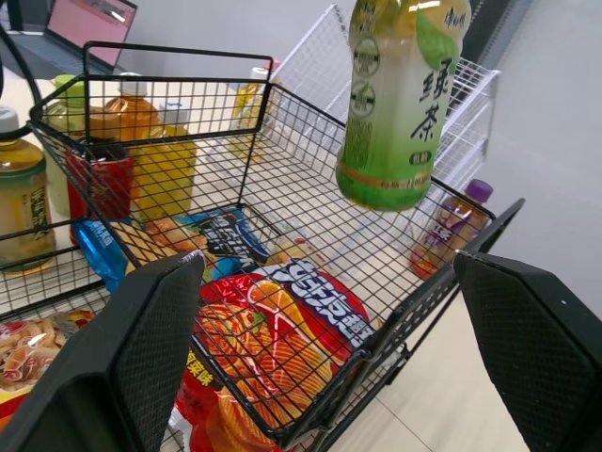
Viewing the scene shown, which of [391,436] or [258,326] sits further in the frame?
[391,436]

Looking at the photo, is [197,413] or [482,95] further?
[482,95]

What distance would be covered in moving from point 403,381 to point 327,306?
0.157 m

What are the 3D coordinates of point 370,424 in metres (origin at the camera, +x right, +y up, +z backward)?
(0.061, -0.181, -0.337)

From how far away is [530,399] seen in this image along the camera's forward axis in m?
0.071

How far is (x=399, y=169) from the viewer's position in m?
0.202

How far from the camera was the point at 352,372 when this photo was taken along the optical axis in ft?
0.483

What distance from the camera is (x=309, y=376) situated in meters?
0.254

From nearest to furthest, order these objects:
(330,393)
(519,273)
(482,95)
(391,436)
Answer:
(519,273), (330,393), (391,436), (482,95)

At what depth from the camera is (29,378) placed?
0.227 m

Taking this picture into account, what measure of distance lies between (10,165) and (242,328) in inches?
8.85

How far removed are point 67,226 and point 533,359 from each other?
44.4 cm

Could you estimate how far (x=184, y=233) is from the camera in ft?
1.061

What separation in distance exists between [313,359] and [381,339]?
13.6cm

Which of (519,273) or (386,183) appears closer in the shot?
(519,273)

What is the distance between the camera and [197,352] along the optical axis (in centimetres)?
14.0

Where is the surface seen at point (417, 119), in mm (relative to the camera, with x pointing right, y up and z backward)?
(58, 56, -187)

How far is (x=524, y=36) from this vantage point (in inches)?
25.06

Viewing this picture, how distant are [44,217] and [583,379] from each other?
0.395 meters

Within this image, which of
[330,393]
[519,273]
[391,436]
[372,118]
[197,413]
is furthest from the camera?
[391,436]

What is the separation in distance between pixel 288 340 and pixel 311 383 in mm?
33

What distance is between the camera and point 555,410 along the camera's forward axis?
0.065 metres

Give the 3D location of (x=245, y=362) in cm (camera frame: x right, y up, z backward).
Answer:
(-4.0, -9.0, -24.8)
